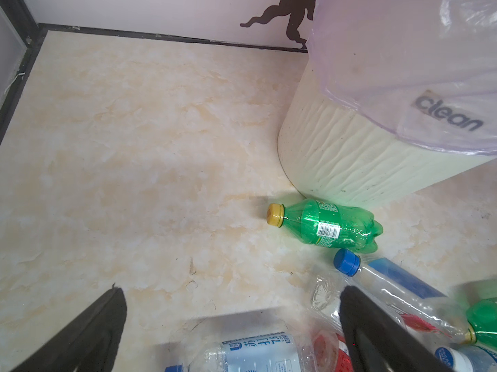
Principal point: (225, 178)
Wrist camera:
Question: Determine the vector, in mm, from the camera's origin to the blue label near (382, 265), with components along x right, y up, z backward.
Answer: (218, -127, -329)

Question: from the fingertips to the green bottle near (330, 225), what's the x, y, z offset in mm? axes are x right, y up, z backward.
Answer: (136, -18, -216)

